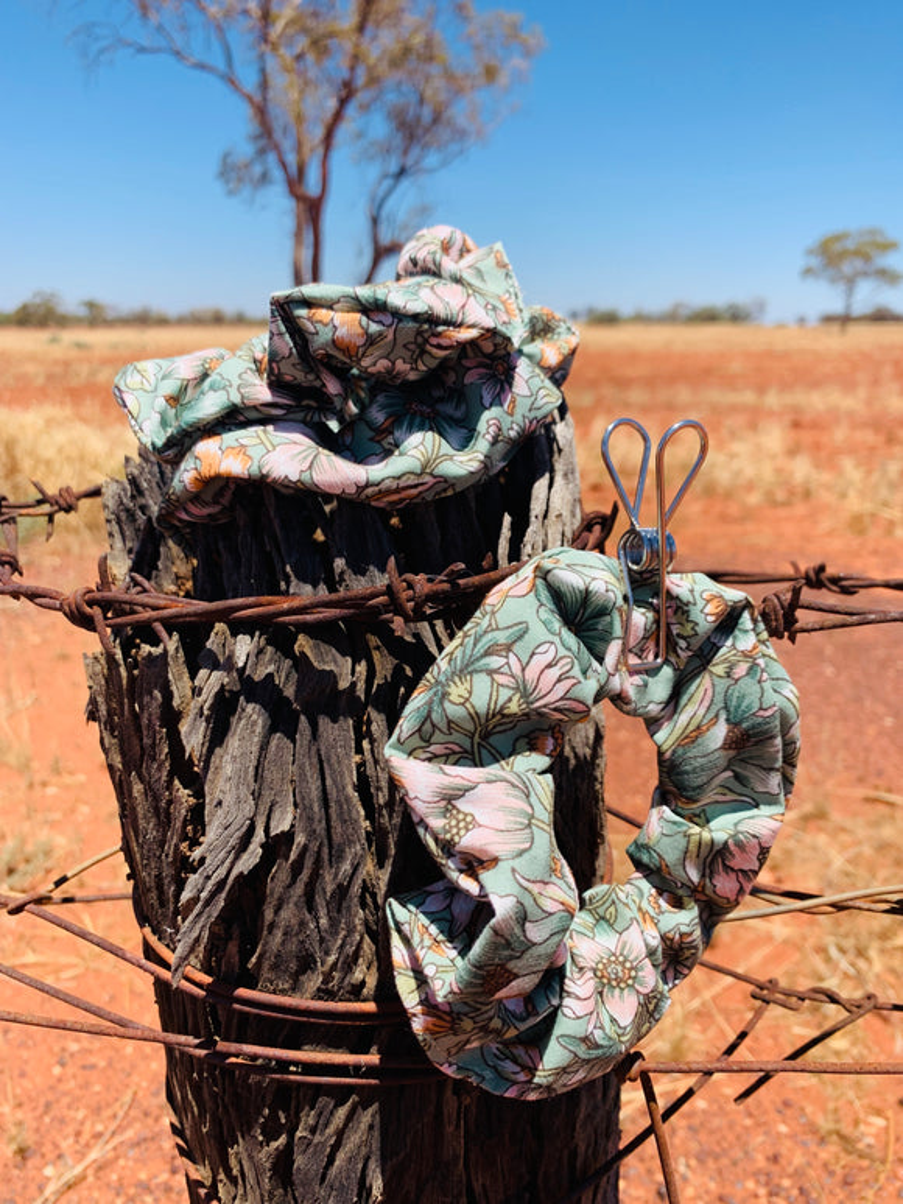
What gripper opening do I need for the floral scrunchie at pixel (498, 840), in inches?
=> 3.7 inches
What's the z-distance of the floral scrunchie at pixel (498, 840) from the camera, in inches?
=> 10.7 inches
